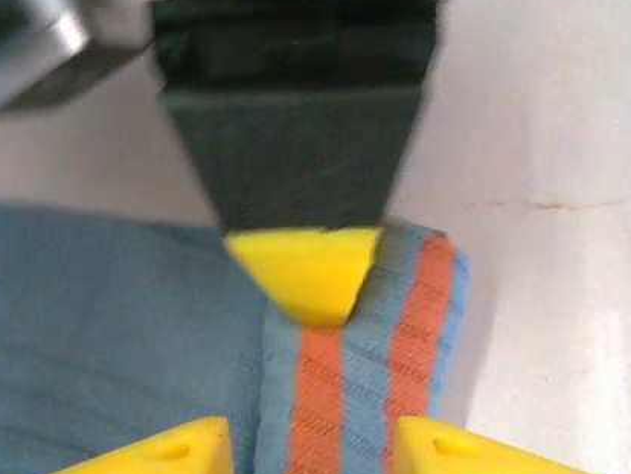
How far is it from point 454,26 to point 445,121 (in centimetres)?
4.9

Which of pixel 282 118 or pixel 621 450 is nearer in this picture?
pixel 282 118

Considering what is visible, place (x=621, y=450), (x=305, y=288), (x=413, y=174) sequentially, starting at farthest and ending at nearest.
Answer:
1. (x=413, y=174)
2. (x=621, y=450)
3. (x=305, y=288)

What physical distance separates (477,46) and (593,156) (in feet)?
0.208

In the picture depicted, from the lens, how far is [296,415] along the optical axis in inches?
5.92

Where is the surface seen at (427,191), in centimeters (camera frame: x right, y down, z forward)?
(3.9, -1.6, 20.7)

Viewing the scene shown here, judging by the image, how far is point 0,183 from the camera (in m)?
0.203

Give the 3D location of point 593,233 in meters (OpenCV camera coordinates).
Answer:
(0.093, -0.001, 0.202)

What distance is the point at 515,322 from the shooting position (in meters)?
0.187

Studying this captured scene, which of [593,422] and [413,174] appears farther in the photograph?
[413,174]

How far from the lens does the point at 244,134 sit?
12.8 cm

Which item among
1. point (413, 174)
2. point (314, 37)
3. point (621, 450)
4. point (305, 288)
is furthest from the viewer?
point (413, 174)

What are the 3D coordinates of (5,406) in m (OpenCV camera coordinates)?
(-0.086, 0.047, 0.163)

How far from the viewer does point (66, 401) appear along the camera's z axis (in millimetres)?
166

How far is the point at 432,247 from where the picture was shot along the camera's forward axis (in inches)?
6.61

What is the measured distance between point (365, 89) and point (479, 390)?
0.100 metres

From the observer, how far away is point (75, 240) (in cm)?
19.0

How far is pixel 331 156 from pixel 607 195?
0.128 meters

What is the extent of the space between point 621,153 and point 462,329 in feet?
0.309

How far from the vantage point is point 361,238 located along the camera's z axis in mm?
135

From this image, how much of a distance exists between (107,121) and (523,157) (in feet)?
0.496

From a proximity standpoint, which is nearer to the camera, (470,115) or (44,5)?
(44,5)

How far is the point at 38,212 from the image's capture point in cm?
19.0
